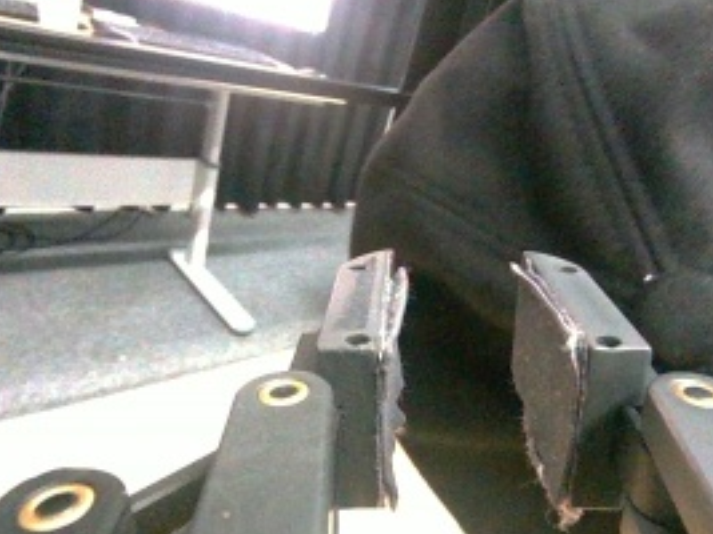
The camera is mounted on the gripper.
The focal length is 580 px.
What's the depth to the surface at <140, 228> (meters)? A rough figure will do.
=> 2.15 meters.
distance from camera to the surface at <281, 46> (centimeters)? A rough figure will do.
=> 185 centimeters or so.
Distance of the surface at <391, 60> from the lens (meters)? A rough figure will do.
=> 2.16 meters, roughly.
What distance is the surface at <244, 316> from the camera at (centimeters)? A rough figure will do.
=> 175 centimeters.
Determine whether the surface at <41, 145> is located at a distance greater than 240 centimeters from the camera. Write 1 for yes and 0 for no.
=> 0
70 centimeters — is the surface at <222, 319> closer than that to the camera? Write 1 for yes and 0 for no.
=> 0
